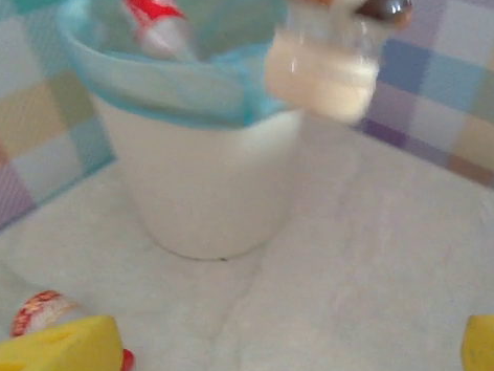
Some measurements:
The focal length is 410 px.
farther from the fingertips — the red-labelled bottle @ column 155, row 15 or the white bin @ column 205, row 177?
The red-labelled bottle.
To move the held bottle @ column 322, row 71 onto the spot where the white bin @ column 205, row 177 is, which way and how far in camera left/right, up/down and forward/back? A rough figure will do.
Left 97 millimetres; down 25 millimetres; forward 325 millimetres.
